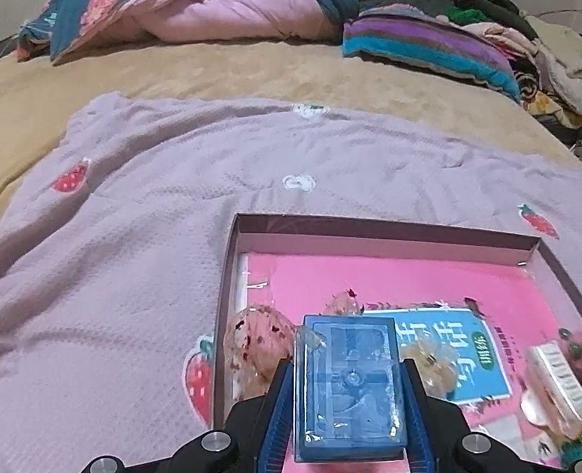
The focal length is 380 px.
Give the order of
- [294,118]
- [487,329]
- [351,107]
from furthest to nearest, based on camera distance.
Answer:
[351,107] → [294,118] → [487,329]

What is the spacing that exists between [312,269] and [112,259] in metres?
0.163

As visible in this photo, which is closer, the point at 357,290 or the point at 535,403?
the point at 535,403

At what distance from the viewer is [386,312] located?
0.895ft

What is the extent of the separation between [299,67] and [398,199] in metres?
0.573

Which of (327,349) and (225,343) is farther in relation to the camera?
(225,343)

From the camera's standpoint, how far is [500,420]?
0.667ft

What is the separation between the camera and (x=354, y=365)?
0.099 m

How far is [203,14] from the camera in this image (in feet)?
3.128

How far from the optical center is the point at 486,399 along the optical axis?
21.8cm

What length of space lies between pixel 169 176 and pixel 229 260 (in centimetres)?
16.3

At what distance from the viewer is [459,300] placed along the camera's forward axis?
29.3cm

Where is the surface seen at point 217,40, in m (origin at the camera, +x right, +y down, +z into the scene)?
(-0.241, -0.604, 1.039)

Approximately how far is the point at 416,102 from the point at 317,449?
0.791 m

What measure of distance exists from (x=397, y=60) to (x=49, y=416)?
3.732 feet

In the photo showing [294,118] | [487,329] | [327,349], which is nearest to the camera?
[327,349]

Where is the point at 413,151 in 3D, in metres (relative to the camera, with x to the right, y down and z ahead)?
(0.168, -0.123, 0.503)

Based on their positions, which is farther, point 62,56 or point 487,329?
point 62,56

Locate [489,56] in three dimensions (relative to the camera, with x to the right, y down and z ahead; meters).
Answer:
(0.607, -0.606, 0.999)

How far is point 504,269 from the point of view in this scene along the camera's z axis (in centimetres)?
33.3

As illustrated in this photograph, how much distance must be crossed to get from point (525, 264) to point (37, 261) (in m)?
0.461

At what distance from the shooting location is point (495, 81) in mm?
1014

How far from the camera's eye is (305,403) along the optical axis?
0.093 m
